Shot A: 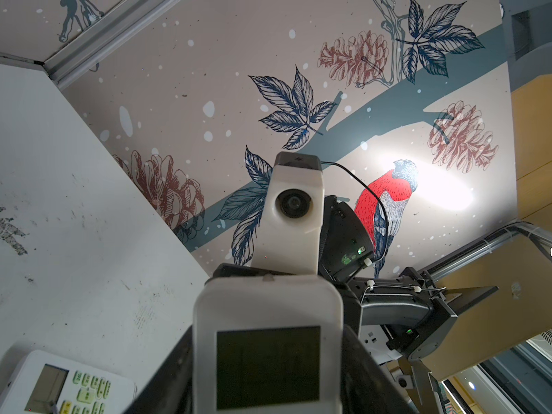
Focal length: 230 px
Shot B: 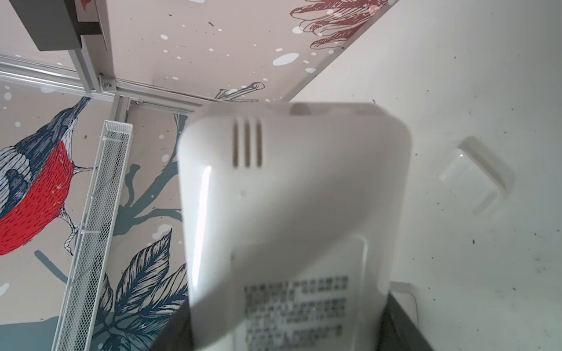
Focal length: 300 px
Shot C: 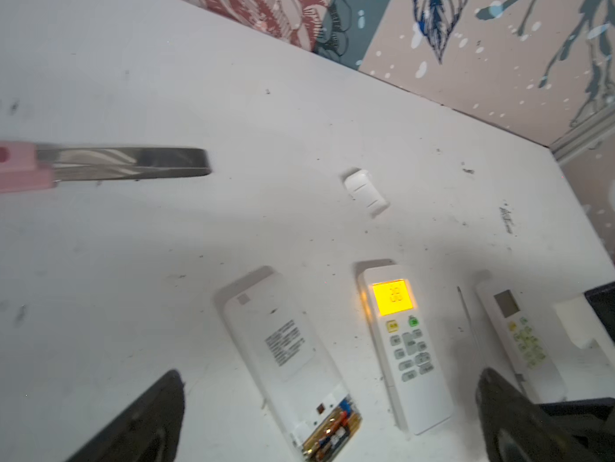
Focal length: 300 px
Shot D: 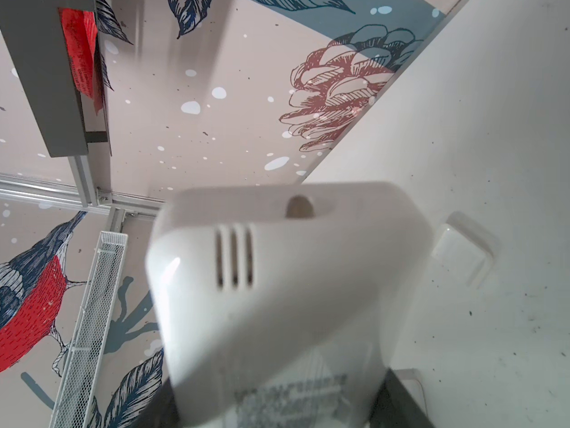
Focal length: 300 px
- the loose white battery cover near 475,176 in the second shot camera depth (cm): 24.8
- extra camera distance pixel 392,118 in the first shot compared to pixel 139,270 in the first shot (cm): 20.2
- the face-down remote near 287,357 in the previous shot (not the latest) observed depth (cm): 22.5
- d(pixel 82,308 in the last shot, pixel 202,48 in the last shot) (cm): 51.8
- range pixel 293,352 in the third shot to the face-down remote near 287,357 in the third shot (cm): 0.6
